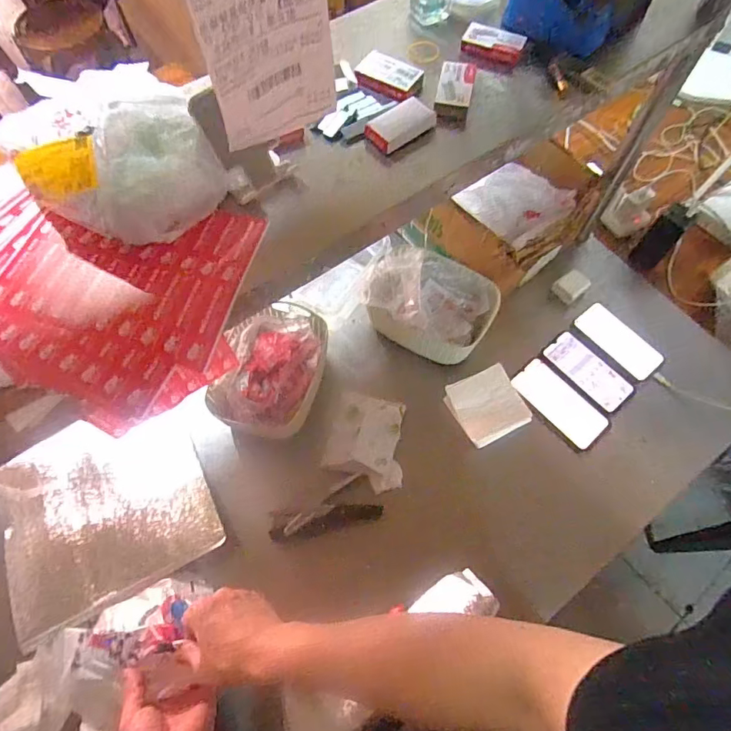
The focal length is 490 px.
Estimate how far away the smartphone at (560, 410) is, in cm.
83.4
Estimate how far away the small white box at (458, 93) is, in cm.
54.5
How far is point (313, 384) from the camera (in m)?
0.742
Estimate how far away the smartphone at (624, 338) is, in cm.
87.6
